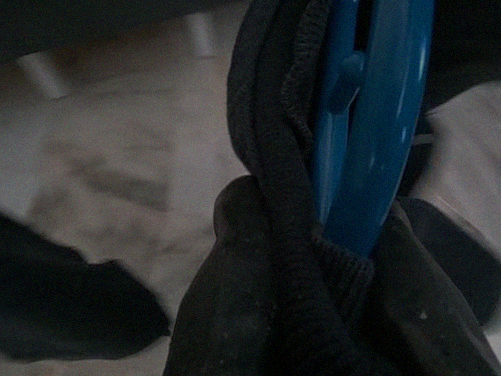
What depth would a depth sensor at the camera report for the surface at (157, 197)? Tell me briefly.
The estimated depth of the surface at (157, 197) from the camera is 874 millimetres.

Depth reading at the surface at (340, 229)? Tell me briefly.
The estimated depth of the surface at (340, 229) from the camera is 63 millimetres.

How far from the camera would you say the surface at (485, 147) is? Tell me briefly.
The surface at (485, 147) sits 971 millimetres from the camera.

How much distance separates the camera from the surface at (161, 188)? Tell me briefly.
The z-distance from the camera to the surface at (161, 188) is 882 millimetres.

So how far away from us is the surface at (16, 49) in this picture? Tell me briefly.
The surface at (16, 49) sits 859 millimetres from the camera.

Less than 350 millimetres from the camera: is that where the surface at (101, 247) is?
No

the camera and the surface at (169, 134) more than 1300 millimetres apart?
No

